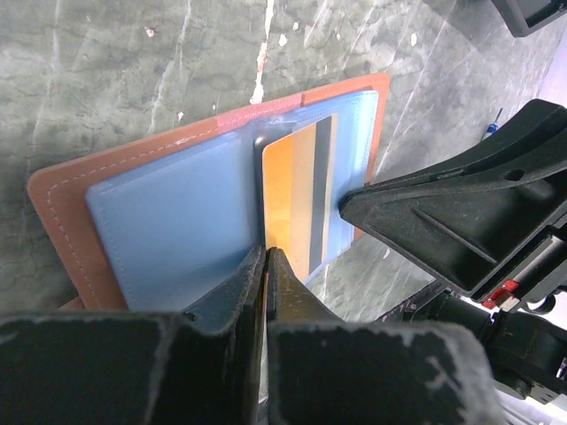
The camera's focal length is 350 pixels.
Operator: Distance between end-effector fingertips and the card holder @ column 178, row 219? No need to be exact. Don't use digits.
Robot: five centimetres
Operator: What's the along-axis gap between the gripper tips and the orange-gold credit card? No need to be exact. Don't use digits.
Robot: three centimetres
